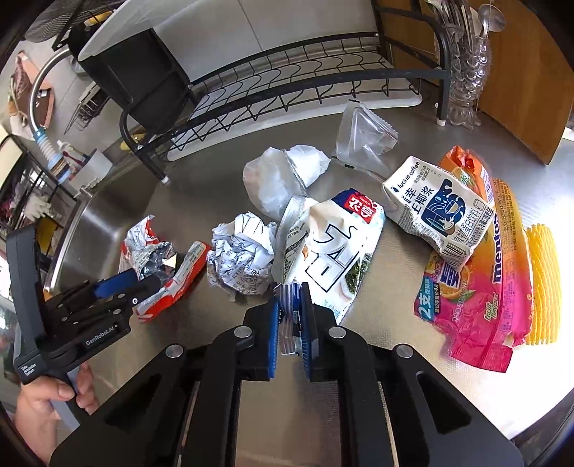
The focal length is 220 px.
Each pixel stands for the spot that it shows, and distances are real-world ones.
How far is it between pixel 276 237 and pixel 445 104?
0.243 meters

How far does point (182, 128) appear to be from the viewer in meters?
0.214

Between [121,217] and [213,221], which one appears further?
[121,217]

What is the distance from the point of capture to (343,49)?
0.296 meters

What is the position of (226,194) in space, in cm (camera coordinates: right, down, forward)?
(-6.7, -4.6, 23.7)

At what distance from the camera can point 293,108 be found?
0.223 m

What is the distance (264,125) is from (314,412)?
0.919 ft

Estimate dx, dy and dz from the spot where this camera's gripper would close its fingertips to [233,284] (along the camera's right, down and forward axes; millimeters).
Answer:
(-38, -3, 19)

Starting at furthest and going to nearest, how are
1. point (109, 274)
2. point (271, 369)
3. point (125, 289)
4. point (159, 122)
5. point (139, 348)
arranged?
point (109, 274) > point (159, 122) > point (139, 348) > point (125, 289) > point (271, 369)

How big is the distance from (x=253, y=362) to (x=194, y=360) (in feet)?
0.075

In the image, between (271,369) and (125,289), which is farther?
(125,289)

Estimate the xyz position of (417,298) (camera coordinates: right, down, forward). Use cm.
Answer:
(9.0, 4.3, 12.8)

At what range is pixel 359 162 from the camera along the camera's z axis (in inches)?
6.91

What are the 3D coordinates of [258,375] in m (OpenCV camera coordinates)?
(-0.010, 0.047, 0.063)

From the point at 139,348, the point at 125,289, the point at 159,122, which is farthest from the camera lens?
the point at 159,122

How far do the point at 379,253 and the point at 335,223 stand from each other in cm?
4.7

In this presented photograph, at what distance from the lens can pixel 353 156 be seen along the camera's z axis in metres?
0.172

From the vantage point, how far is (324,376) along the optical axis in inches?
2.47

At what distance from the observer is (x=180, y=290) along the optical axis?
186 millimetres

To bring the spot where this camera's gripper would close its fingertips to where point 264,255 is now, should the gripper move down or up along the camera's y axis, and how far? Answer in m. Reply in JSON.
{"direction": "up", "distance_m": 0.024}

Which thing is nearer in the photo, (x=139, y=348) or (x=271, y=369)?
(x=271, y=369)

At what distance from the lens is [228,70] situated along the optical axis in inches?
13.58

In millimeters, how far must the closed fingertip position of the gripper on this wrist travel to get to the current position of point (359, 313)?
51

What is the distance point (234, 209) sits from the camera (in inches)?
8.69

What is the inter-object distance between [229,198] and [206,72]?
13.70 inches

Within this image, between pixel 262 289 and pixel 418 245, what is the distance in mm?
120

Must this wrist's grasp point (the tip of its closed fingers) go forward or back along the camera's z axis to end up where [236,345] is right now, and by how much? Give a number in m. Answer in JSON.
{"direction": "back", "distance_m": 0.060}
